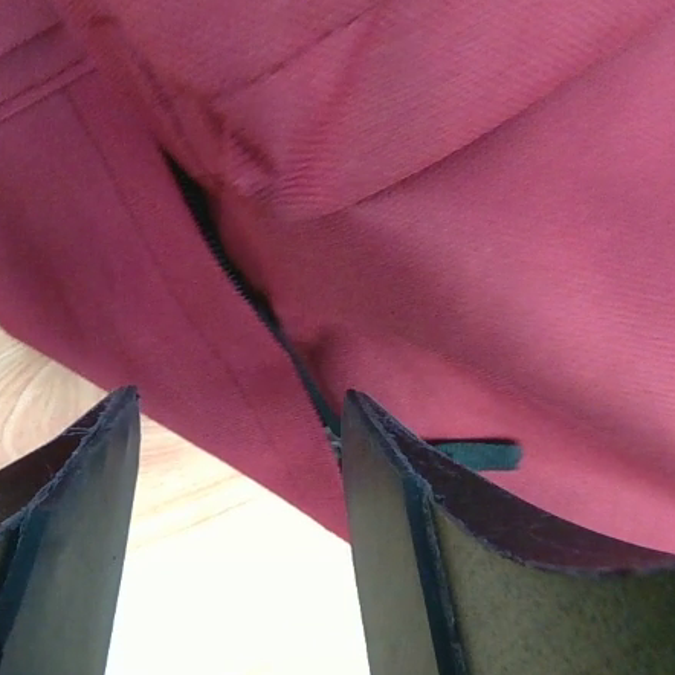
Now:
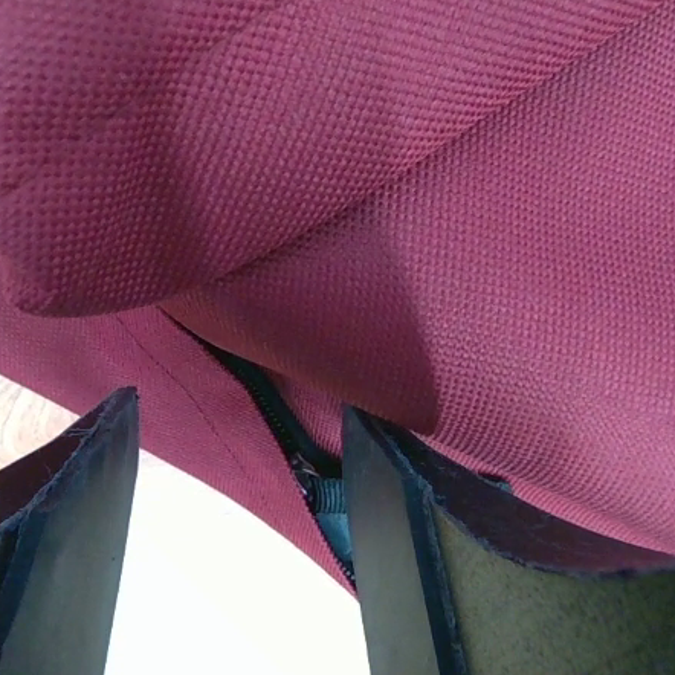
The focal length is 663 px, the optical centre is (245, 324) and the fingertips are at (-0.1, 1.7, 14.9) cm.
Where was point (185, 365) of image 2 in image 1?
[228, 339]
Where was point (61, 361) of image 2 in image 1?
[98, 337]
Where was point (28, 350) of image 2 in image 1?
[67, 325]
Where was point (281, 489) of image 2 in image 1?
[313, 466]
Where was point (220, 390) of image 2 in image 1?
[260, 362]
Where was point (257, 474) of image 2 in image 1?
[288, 451]
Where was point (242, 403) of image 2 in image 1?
[282, 375]
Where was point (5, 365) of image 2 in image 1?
[41, 340]
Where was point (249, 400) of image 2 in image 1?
[291, 371]
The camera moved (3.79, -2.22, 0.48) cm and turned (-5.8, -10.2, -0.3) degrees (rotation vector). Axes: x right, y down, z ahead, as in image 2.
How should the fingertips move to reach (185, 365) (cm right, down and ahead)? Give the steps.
In image 1: (228, 339)
Lens distortion: small
Corrected for the turn = (228, 339) rotated by (5.8, 10.2, 0.3) degrees = (347, 272)
Parallax in x = 347 - 185 = 162 px
Pixels from centre = 347 - 245 = 102 px
Depth = (focal length · move right - pixels from centre · move ahead) / parallax = (663 · 3.79 - 102 · 0.48) / 162 = (2512.77 - 48.96) / 162 = 2463.81 / 162 = 15.2 cm
Right of the camera = (x - centre x) · depth / focal length = (185 - 245) · 15.2 / 663 = -1.4 cm
Down from the camera = (y - centre y) · depth / focal length = (365 - 324) · 15.2 / 663 = 0.9 cm
From the fingertips = (right, down, depth) - fingertips = (-1.4, 0.9, 15.2) - (-0.1, 1.7, 14.9) = (-1.3, -0.8, 0.3) cm
Between the fingers? maybe
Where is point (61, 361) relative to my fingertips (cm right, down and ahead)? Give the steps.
In image 1: (98, 337)
Lens distortion: small
Corrected for the turn = (98, 337) rotated by (5.8, 10.2, 0.3) degrees = (218, 270)
Parallax in x = 218 - 61 = 157 px
Pixels from centre = 218 - 245 = -27 px
Depth = (focal length · move right - pixels from centre · move ahead) / parallax = (663 · 3.79 - (-27) · 0.48) / 157 = (2512.77 - (-12.96)) / 157 = 2525.73 / 157 = 16.1 cm
Right of the camera = (x - centre x) · depth / focal length = (61 - 245) · 16.1 / 663 = -4.5 cm
Down from the camera = (y - centre y) · depth / focal length = (361 - 324) · 16.1 / 663 = 0.9 cm
From the fingertips = (right, down, depth) - fingertips = (-4.5, 0.9, 16.1) - (-0.1, 1.7, 14.9) = (-4.4, -0.8, 1.2) cm
Between the fingers? maybe
